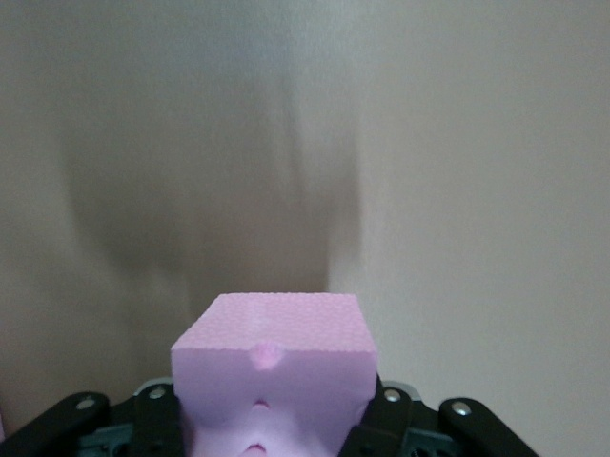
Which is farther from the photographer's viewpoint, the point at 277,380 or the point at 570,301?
the point at 570,301

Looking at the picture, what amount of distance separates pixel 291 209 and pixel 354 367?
0.103 metres

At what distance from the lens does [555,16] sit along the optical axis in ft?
0.608

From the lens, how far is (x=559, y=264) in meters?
0.211

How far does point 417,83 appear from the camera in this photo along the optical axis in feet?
0.609

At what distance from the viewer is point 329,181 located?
191mm

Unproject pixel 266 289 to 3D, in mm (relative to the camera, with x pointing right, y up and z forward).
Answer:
(-22, -31, 199)

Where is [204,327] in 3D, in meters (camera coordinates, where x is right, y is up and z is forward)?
(-0.033, -0.030, 0.118)

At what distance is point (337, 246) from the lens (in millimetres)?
198

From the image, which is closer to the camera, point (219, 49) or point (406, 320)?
point (219, 49)

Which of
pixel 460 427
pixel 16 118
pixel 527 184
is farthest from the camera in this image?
pixel 527 184

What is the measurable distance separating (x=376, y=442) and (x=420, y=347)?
14.0cm

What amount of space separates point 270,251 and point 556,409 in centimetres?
20.6

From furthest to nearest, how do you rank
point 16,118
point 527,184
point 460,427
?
point 527,184 > point 16,118 > point 460,427

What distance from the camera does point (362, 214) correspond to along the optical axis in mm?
196

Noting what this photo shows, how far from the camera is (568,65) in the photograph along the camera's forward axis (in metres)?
0.190

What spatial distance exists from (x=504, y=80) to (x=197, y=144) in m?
0.160

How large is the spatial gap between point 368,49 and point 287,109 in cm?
4.9

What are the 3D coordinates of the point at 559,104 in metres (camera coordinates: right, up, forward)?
(0.133, 0.068, 0.194)

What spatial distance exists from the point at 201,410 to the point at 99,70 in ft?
0.521

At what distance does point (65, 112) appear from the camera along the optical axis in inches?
6.85

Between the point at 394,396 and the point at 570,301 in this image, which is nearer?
the point at 394,396

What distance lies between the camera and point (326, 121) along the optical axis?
7.29 inches
